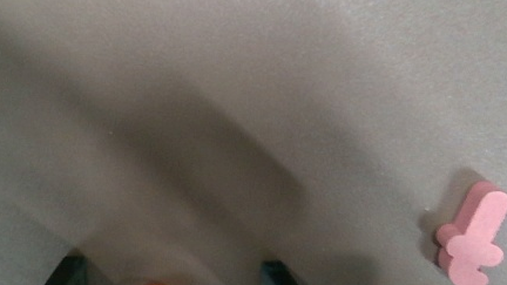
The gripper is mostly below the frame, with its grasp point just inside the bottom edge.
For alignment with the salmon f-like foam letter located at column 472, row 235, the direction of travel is right.
